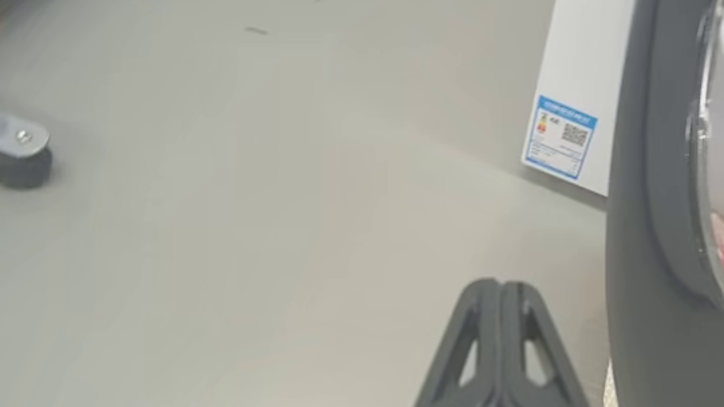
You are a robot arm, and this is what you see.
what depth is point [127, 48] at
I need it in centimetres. About 77.0 centimetres
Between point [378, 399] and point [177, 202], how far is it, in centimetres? About 27.3 centimetres
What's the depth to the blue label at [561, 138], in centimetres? About 65.2 centimetres
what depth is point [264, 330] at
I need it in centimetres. About 61.7 centimetres
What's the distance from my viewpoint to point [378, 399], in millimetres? About 588 millimetres
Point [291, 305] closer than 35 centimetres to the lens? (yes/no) No
